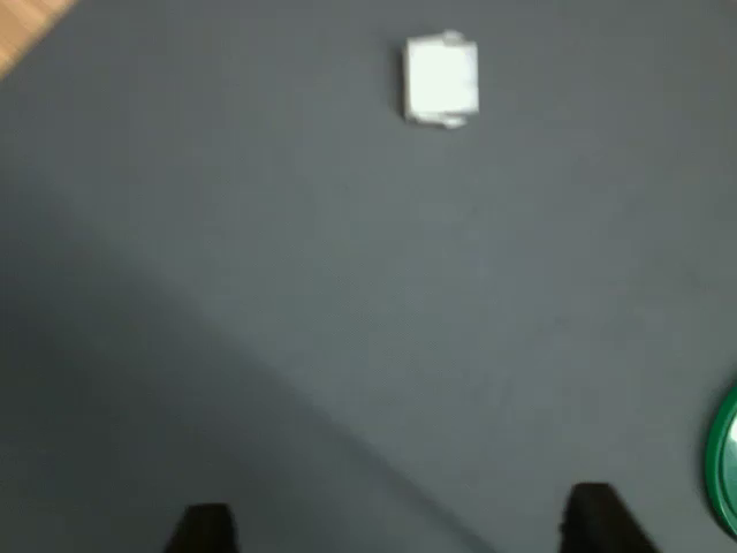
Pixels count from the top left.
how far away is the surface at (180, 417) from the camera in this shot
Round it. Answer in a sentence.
Its depth is about 24 centimeters.

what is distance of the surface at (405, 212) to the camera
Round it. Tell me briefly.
25 centimeters or so.

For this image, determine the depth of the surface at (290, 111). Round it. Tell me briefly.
Estimated at 24 centimeters.

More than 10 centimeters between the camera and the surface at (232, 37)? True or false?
true

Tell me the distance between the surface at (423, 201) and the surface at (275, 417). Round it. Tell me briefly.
Straight line: 9 centimeters.

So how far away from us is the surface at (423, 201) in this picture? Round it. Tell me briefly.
25 centimeters.

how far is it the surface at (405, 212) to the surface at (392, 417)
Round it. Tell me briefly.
Just about 7 centimeters.

